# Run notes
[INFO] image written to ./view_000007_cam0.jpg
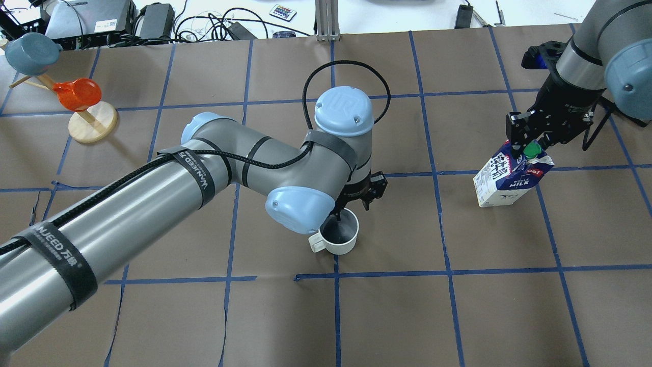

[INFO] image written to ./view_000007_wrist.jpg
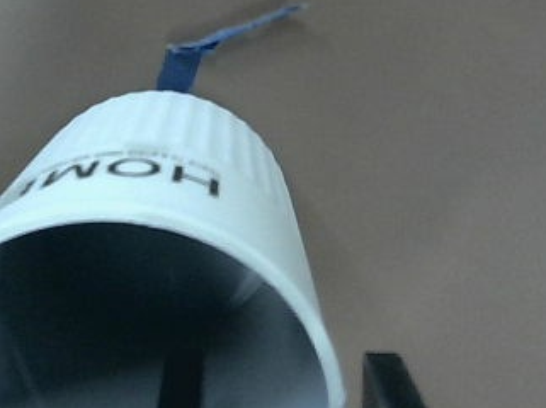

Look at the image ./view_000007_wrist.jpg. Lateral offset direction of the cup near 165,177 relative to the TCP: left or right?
Left
